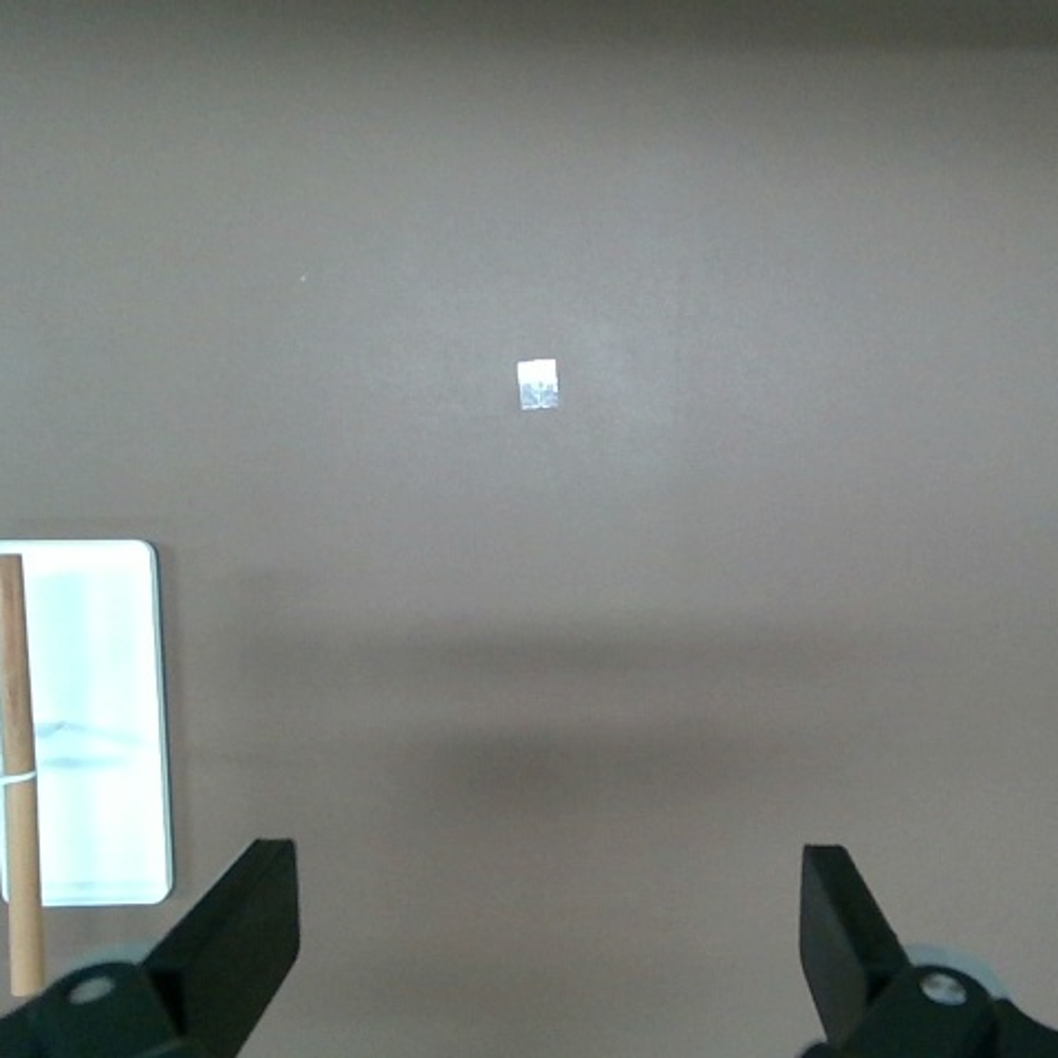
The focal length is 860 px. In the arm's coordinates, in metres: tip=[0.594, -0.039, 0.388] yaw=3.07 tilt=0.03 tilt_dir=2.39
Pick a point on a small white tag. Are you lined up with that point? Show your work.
Small white tag: at (538, 386)
Where the gripper would land: (579, 570)
Error right in the picture: about -0.023 m
Error up in the picture: about 0.120 m
Picture right, in the arm's axes = (cos(yaw), sin(yaw)) = (cos(3.07), sin(3.07)) = (-0.997, 0.072)
Picture up, in the arm's axes = (-sin(yaw), cos(yaw)) = (-0.072, -0.997)
Move = error right * picture right + error up * picture up = -0.023 * (-0.997, 0.072) + 0.120 * (-0.072, -0.997) = (0.014, -0.121) m
Goal = tip + move = (0.594, -0.039) + (0.014, -0.121) = (0.608, -0.160) m
Distance to move = sqrt(0.014^2 + (-0.121)^2) = 0.122 m
Lined up (within 0.02 m)? 0.122 >= 0.02, so no
